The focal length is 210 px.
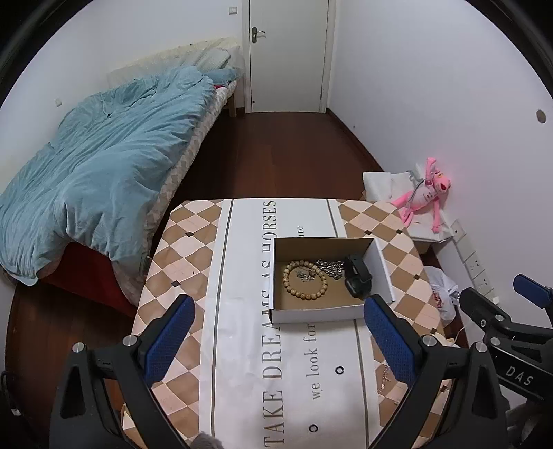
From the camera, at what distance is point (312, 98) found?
2.031m

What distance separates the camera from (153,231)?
487 millimetres

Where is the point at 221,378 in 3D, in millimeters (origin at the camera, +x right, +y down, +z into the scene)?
(-83, 209, 251)

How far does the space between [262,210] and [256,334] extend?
27.0 cm

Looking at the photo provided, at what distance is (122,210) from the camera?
34.1 centimetres

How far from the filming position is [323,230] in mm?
436

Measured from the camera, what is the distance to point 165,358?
0.231ft

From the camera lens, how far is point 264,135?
1.705 metres

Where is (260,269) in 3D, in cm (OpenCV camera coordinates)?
(-3.2, 6.2, 37.4)

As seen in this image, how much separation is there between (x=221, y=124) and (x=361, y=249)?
204.2 centimetres

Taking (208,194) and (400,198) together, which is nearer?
(400,198)

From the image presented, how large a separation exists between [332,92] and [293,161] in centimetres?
125.7

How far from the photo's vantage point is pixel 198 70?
112.1 centimetres

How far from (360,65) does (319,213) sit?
5.241 ft

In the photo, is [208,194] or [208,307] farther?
[208,194]

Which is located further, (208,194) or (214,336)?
(208,194)

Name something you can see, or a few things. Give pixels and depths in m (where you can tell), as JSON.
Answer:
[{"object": "blue duvet", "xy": [96, 173]}, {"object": "black ring", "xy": [338, 370]}, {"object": "silver chain", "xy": [331, 267]}, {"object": "black watch", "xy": [358, 281], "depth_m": 0.345}, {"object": "open cardboard box", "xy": [277, 276]}, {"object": "wooden bead bracelet", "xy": [305, 281]}]

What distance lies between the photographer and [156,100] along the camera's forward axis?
91.1 centimetres
